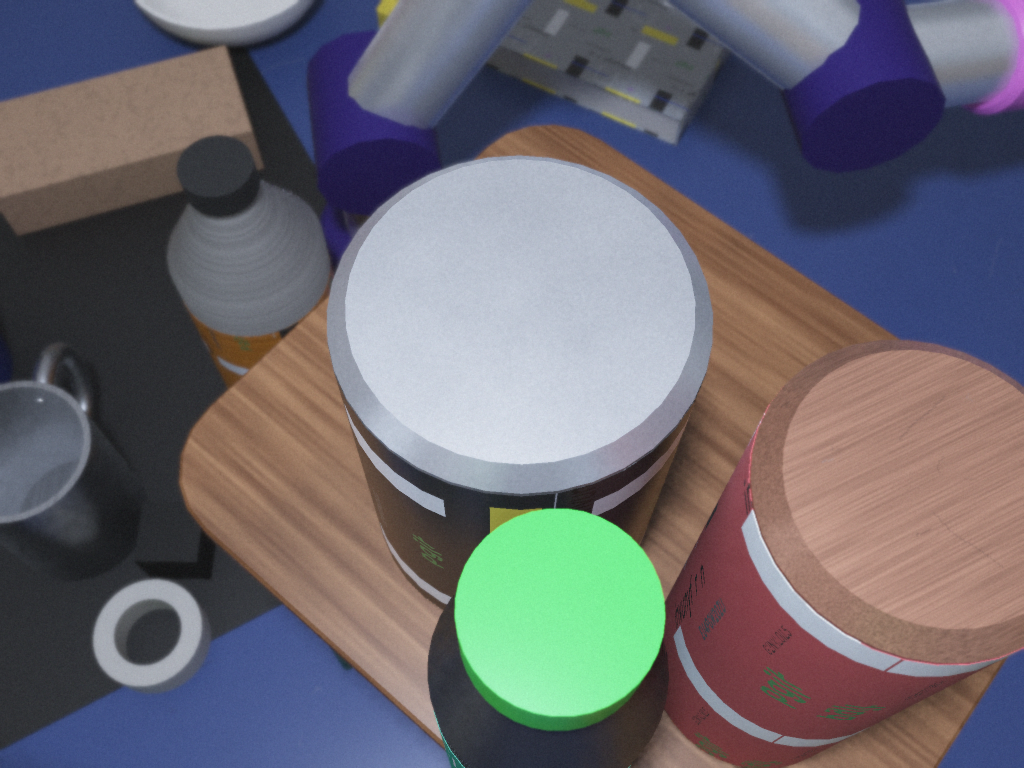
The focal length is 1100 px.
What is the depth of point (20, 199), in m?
0.618
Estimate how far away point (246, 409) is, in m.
0.317
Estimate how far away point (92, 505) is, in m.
0.503
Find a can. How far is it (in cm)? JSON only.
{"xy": [853, 555], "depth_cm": 16.1}
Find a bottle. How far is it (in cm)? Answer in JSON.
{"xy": [551, 648], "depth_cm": 15.4}
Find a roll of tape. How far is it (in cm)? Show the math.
Pixel: (129, 613)
Edge pixels: (112, 598), (191, 677)
Size in the image = √((191 - 112)² + (677 - 598)²) = 112 px
Physical size ≈ 5.4 cm
Distance from the camera = focal length × physical size / size in the image = 1100 × 5.4 / 112 = 53.0 cm
